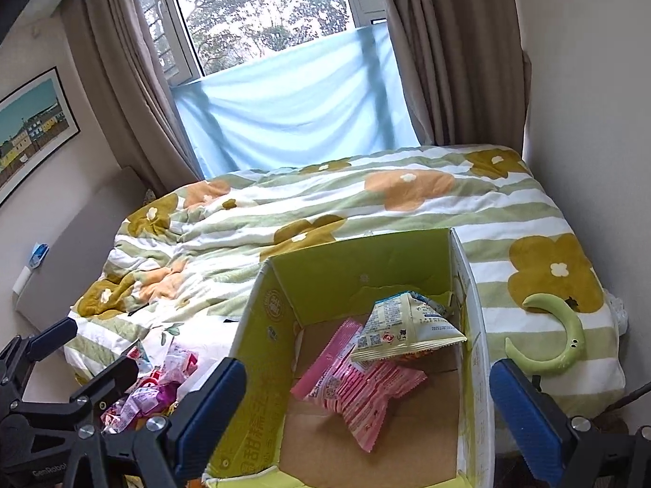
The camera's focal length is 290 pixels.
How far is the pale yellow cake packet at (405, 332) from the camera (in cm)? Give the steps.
Physical size ≈ 6.6 cm
Edges: (400, 293), (409, 354)
Apparent size = √((409 - 400)² + (354 - 293)²) = 62 px
Distance from the camera = focal length × physical size / apparent size = 290 × 6.6 / 62 = 30.9 cm
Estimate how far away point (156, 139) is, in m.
1.10
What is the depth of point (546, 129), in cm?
85.8
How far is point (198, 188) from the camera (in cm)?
120.0
